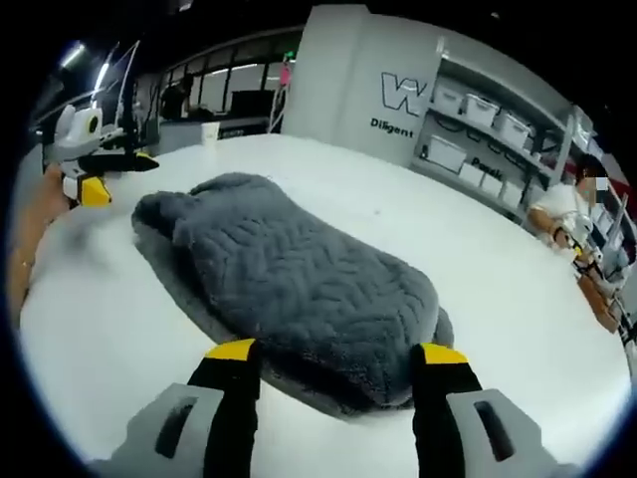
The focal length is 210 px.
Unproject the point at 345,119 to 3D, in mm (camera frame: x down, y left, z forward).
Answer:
(-1577, -190, 2229)

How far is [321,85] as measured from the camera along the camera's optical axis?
6.521 feet

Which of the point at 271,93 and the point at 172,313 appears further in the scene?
the point at 271,93

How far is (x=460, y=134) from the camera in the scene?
1.806m

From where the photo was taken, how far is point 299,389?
0.379 ft

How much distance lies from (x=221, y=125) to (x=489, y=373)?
2526mm

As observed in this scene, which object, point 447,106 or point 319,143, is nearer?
point 319,143

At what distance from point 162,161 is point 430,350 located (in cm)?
70.7

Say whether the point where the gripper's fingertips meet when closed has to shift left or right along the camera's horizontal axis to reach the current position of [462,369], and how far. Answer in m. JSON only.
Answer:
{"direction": "right", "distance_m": 0.048}

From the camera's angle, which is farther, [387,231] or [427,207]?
[427,207]

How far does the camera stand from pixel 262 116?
2.294m

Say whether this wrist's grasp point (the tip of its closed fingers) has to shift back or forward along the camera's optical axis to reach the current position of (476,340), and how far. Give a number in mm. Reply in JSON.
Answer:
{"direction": "forward", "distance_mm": 42}

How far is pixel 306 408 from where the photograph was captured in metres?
0.106

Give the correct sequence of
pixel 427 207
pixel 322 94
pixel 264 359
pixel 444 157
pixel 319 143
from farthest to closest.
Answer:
pixel 322 94 → pixel 444 157 → pixel 319 143 → pixel 427 207 → pixel 264 359

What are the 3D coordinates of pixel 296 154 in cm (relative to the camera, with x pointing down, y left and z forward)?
(-29.5, 10.8, 61.6)

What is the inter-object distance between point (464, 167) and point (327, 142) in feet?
5.320

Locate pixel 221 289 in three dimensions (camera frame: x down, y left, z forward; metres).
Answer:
(0.030, 0.078, 0.135)

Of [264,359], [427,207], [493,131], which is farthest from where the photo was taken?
[493,131]

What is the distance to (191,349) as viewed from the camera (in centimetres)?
11.7

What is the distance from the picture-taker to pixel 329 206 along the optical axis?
0.344 meters

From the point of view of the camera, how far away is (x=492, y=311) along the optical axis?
8.23 inches

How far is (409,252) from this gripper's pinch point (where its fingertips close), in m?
0.188

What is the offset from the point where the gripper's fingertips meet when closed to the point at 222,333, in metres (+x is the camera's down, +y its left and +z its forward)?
(0.008, 0.092, 0.006)

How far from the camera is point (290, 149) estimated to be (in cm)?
66.7

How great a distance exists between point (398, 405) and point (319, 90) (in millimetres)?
2795

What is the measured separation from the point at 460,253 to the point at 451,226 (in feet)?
0.370

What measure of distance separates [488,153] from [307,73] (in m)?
2.371
